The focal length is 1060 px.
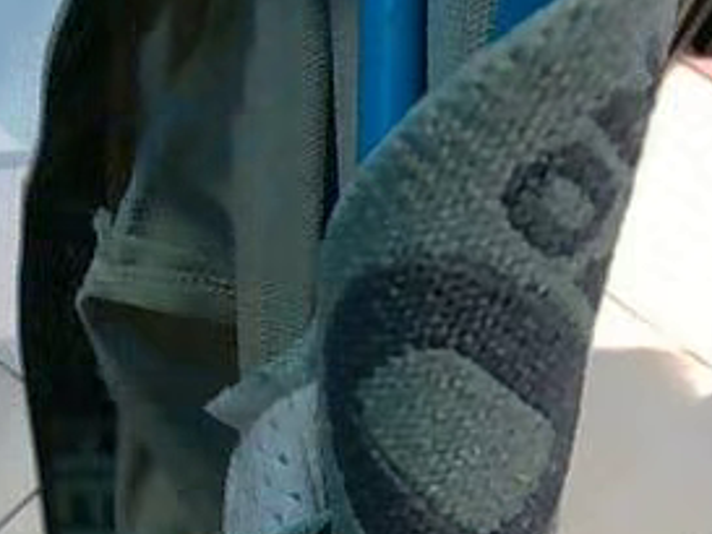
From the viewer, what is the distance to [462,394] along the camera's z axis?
6.0cm

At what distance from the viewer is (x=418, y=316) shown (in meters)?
0.060

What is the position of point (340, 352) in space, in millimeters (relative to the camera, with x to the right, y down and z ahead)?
(-1, 5, 63)

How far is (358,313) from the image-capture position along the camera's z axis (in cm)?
6.2

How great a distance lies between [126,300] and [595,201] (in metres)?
0.119

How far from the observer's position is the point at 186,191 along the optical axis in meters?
0.162

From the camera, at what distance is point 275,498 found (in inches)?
4.55

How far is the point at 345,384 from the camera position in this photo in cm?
6.3

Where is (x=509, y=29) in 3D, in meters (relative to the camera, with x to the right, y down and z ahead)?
(0.009, -0.014, 0.063)

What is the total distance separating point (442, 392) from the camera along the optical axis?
60 millimetres

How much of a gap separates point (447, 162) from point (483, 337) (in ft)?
0.033

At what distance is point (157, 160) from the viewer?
16.3cm

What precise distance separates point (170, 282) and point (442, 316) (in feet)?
0.370

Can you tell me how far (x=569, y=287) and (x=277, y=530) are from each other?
0.179ft

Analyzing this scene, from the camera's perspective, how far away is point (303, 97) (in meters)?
0.132

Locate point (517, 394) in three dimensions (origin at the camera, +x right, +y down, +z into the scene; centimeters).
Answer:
(0.9, 0.7, 6.1)

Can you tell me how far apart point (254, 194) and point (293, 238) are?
0.012m
